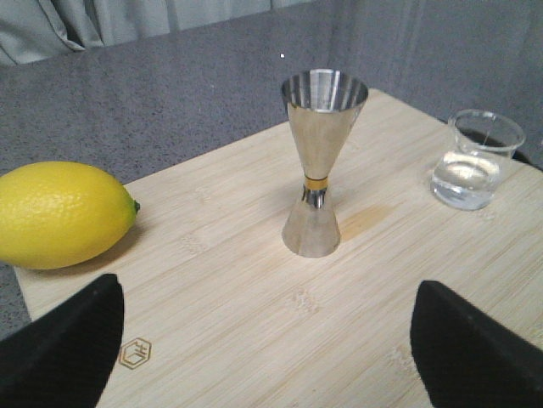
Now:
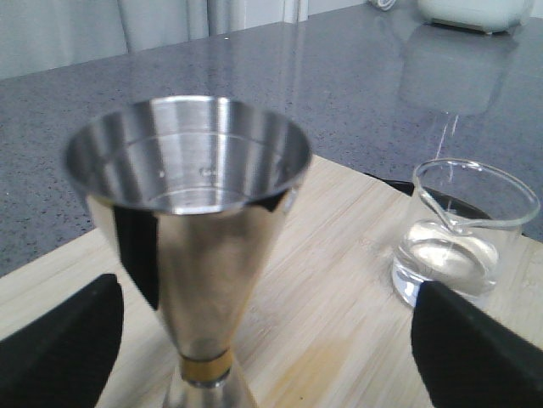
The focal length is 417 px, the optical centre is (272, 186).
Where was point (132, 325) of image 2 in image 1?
[276, 183]
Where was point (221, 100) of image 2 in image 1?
[336, 73]
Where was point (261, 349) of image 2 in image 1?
[343, 204]
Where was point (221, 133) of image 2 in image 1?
[335, 86]
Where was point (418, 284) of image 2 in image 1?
[444, 187]
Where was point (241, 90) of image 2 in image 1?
[357, 47]
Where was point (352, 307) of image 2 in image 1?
[400, 194]
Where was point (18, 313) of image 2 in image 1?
[221, 169]
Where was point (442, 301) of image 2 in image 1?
on the gripper
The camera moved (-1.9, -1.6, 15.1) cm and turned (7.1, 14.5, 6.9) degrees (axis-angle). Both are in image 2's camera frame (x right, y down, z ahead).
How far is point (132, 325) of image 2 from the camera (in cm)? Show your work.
Same point in image 1: (276, 183)
Lens distortion: small
With the camera's turn undone = (276, 183) rotated by (-7.1, -14.5, -6.9) degrees = (171, 242)
Disparity in y = 242 - 325 = -83 px
Pixels from centre = 242 - 186 = 56 px
Depth = (focal length · move down - pixels from centre · move ahead) / disparity = (417 · (-1.6) - 56 · 15.1) / (-83) = (-667.2 - 845.6) / (-83) = -1512.8 / (-83) = 18.2 cm
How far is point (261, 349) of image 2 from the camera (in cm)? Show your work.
Same point in image 1: (343, 204)
Lens distortion: small
With the camera's turn undone = (343, 204) rotated by (-7.1, -14.5, -6.9) degrees = (242, 254)
Disparity in y = 254 - 349 = -95 px
Pixels from centre = 254 - 186 = 68 px
Depth = (focal length · move down - pixels from centre · move ahead) / disparity = (417 · (-1.6) - 68 · 15.1) / (-95) = (-667.2 - 1026.8) / (-95) = -1694 / (-95) = 17.8 cm
